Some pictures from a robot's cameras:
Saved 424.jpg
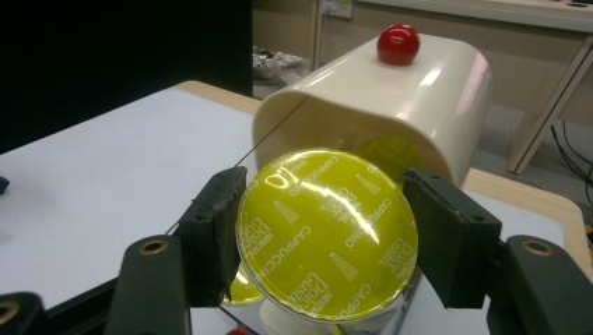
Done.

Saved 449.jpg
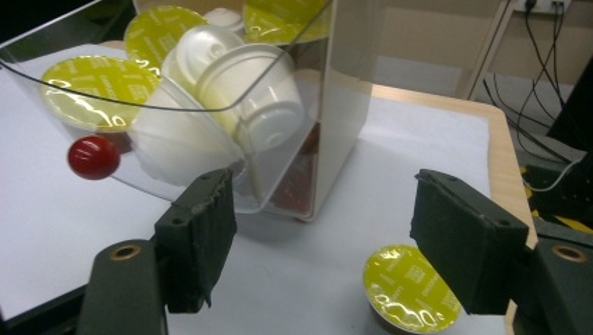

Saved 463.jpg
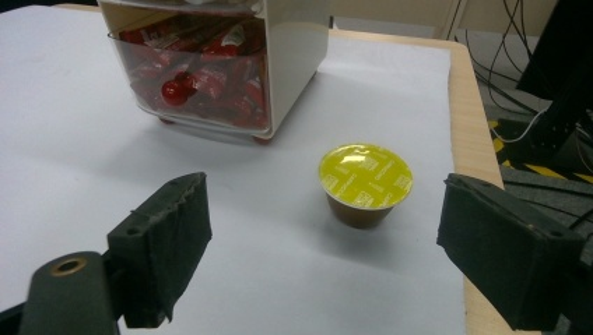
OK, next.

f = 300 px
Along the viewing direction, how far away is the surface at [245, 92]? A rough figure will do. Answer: About 204 millimeters
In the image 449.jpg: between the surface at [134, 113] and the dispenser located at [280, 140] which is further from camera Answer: The dispenser located at [280, 140]
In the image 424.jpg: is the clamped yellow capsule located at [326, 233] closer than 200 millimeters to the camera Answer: Yes
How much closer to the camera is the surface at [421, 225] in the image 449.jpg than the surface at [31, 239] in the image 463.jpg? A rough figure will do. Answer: 91 millimeters
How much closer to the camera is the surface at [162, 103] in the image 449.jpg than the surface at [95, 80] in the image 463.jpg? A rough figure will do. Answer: 213 millimeters
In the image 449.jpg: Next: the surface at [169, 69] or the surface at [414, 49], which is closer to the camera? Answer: The surface at [169, 69]
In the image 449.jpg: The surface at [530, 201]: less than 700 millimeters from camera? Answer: No
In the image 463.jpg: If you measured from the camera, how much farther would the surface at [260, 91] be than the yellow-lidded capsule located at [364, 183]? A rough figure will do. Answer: About 35 millimeters
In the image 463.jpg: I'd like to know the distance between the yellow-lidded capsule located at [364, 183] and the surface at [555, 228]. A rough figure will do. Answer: About 104 millimeters
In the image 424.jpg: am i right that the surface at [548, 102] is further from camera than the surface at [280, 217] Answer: Yes
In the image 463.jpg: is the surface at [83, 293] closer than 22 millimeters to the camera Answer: No
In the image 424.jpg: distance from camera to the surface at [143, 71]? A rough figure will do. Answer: About 1014 millimeters
